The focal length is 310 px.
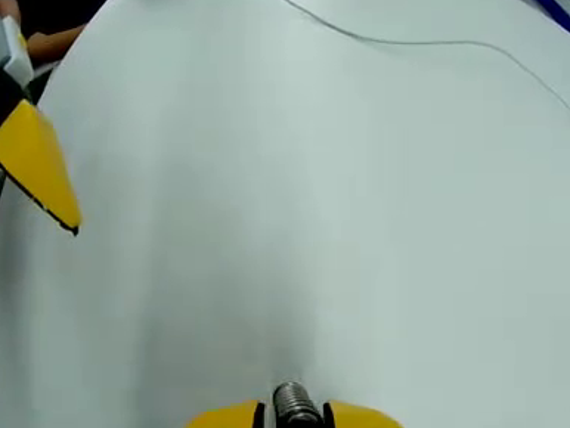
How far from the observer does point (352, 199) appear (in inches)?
6.89

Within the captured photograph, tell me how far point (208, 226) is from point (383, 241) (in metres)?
0.096

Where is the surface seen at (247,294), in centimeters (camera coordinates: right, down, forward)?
(-1.9, 4.0, 15.1)

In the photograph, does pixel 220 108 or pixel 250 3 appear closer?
pixel 220 108

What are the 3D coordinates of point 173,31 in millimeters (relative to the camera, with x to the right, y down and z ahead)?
(-99, -167, 233)

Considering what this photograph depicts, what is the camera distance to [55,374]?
0.125 meters

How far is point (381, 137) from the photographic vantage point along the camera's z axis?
0.194 metres

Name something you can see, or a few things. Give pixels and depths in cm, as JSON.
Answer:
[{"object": "spring", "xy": [293, 415], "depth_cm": 8.7}]

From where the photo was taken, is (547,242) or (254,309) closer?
(254,309)

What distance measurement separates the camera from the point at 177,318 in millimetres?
144

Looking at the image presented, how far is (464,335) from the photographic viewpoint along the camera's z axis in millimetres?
148

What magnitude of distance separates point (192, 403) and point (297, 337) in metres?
0.064

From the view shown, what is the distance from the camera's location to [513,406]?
0.425ft

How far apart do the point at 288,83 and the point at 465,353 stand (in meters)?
0.209

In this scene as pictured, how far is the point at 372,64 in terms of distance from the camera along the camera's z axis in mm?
225

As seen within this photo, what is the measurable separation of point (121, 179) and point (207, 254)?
76 millimetres

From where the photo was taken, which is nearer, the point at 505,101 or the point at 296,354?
the point at 296,354

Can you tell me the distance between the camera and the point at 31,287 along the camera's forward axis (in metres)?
0.143
